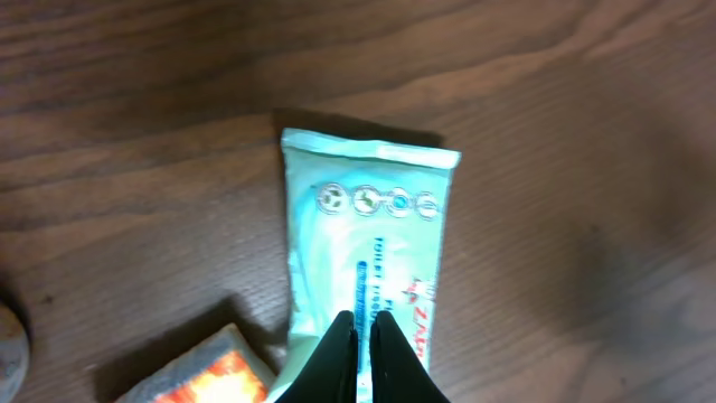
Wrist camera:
Question: Estimate the camera's range to pixel (97, 127). Report lengths in inches. Answer in JSON.
Answer: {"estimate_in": 6.0}

Question: Which is closer to the camera if you compare pixel (519, 171) and pixel (81, 137)? Answer in JSON.
Answer: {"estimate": "pixel (81, 137)"}

Question: If I'm looking through this camera, how far away is pixel (648, 298)? Report lengths in inches. Answer in JSON.
Answer: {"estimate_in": 9.8}

Question: Give me the depth of pixel (631, 179). Report lengths in inches. Answer in JSON.
Answer: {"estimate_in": 9.2}

